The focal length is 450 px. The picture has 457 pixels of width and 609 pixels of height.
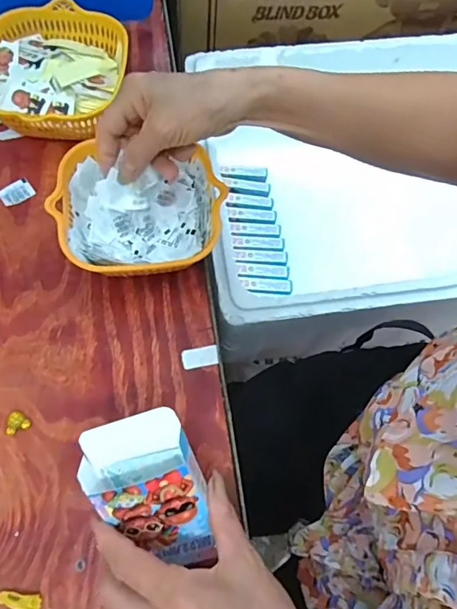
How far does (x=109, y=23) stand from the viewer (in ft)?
1.53

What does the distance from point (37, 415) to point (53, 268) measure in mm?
135

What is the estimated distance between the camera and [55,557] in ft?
1.12

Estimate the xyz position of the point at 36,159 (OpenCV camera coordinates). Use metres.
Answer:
(-0.202, -0.152, 0.466)

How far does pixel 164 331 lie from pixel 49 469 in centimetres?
14.5

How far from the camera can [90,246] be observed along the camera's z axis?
40.3cm

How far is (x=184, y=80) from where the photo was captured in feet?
1.09

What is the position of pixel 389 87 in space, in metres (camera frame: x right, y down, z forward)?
(0.119, -0.161, 0.335)

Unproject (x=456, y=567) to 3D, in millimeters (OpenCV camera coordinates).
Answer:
(112, 129, 231)

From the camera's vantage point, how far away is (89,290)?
41.9cm

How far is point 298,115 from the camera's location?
0.34m

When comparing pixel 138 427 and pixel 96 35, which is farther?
pixel 96 35

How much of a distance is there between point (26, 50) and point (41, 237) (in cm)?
19.9

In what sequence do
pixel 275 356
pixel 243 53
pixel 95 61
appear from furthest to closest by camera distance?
pixel 275 356, pixel 243 53, pixel 95 61

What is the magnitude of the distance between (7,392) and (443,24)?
0.82m

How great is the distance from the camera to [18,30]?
46.6 cm

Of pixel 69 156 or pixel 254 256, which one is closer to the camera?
pixel 69 156

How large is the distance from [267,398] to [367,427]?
20.3cm

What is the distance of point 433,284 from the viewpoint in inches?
21.06

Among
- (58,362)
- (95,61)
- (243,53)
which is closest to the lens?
(58,362)

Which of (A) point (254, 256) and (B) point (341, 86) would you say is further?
(A) point (254, 256)

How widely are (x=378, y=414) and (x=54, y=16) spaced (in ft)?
1.64

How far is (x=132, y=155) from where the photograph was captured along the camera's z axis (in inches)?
14.09
